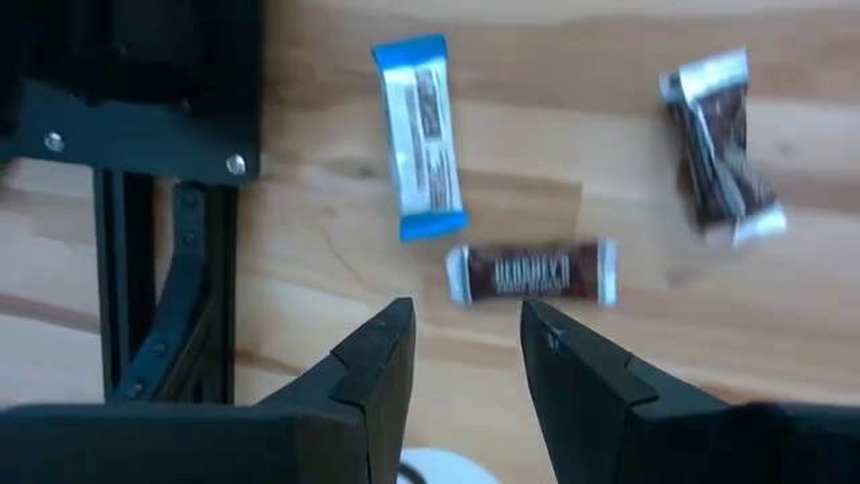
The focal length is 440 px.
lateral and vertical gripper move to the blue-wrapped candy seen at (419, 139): left by 1.7cm and up by 3.3cm
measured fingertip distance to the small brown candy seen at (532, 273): 11.0cm
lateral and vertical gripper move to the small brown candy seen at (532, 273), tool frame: right by 3.8cm and down by 3.0cm
